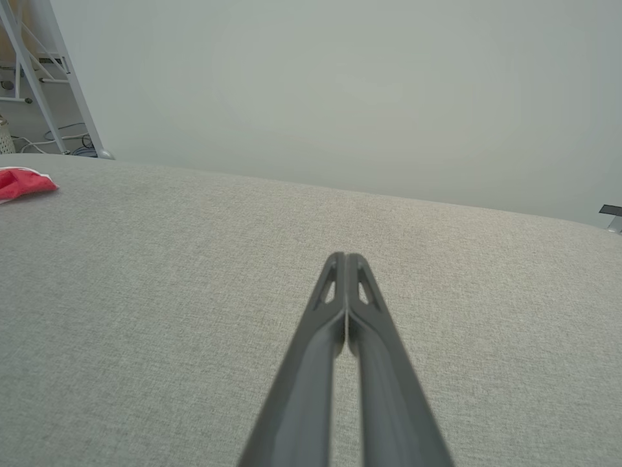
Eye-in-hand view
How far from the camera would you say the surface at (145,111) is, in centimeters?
71.1 cm.
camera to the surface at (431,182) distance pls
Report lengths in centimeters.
About 63.3 cm.
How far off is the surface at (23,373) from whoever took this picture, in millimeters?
Depth: 230 mm.
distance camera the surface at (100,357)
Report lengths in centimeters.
About 23.7 cm.
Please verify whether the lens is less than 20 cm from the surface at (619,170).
no
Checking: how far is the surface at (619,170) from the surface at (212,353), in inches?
~28.6 in
